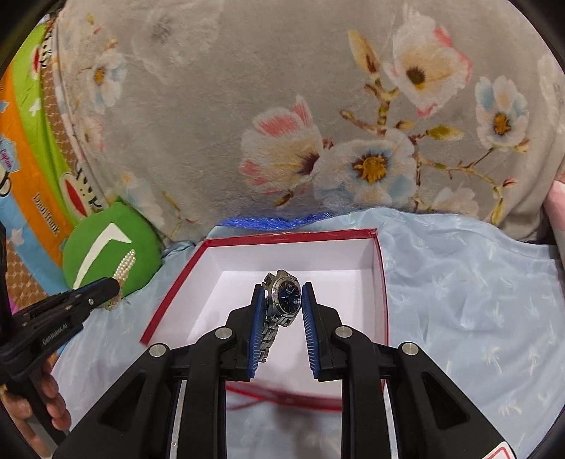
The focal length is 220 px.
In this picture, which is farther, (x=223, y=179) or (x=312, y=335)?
(x=223, y=179)

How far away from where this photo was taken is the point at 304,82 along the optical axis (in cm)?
28.4

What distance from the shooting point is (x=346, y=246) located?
0.350 metres

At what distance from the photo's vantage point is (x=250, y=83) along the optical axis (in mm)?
294

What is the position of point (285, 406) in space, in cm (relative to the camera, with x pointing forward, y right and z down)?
(22.2, 0.2, 22.0)

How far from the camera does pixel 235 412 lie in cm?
22.1

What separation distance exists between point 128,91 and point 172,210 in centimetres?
33.7

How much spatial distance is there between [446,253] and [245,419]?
41.2cm

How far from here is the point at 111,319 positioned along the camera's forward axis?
41.6 cm

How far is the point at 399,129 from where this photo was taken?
30.5 cm

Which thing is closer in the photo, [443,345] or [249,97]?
[443,345]

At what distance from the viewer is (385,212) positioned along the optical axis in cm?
41.3

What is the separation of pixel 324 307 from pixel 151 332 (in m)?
0.305

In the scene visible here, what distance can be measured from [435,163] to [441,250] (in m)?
0.166

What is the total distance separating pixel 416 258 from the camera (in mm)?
332

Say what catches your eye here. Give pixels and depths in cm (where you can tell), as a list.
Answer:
- silver wristwatch [284, 294]: 12.0 cm
- pearls [125, 266]

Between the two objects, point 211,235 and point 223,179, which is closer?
point 223,179

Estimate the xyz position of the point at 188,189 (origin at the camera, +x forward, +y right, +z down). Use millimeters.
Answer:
(481, -228, -113)
